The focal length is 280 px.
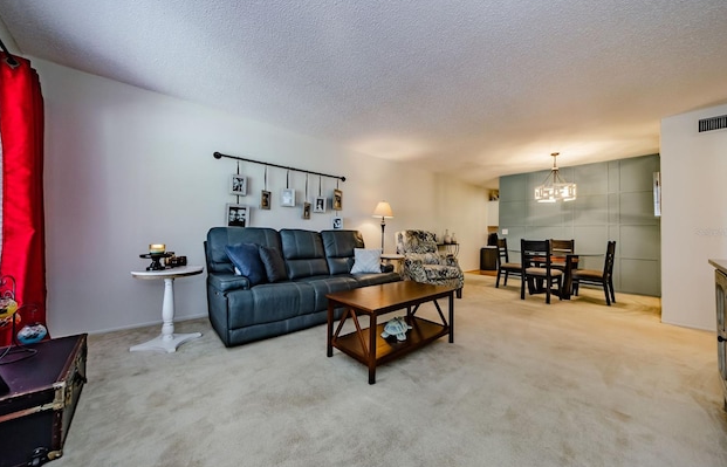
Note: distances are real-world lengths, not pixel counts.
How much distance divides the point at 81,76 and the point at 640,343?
577cm

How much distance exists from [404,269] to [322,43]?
320 centimetres

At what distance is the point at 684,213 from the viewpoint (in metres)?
3.15

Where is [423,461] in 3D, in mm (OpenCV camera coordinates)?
(258, 990, 1205)

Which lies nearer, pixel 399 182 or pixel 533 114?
pixel 533 114

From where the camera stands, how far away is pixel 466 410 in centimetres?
156

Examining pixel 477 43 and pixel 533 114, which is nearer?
pixel 477 43

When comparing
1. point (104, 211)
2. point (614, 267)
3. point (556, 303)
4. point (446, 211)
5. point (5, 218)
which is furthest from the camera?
point (446, 211)

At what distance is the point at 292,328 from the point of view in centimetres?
270

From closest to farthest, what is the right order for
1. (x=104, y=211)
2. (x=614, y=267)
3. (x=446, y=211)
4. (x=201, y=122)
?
(x=104, y=211) < (x=201, y=122) < (x=614, y=267) < (x=446, y=211)

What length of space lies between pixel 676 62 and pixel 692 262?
7.29 feet

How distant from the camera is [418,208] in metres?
6.03

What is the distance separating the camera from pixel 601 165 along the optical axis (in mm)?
5317

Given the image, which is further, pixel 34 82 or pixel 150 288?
pixel 150 288

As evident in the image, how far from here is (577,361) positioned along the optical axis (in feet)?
7.14

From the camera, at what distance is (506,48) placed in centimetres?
212

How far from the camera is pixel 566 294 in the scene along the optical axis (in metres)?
4.27

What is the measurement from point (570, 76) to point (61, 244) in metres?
4.85

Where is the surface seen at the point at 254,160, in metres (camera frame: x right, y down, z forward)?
(-1.43, -0.95, 3.60)

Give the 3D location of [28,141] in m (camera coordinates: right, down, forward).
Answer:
(-2.37, -0.65, 1.94)

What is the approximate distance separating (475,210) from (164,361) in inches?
294

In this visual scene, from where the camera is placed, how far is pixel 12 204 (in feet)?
6.16

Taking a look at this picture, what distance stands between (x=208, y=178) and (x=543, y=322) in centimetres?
421
